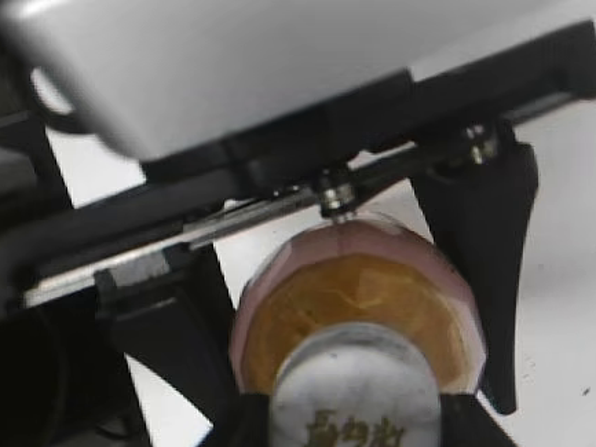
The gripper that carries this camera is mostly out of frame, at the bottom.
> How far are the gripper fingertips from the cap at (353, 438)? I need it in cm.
1.1 centimetres
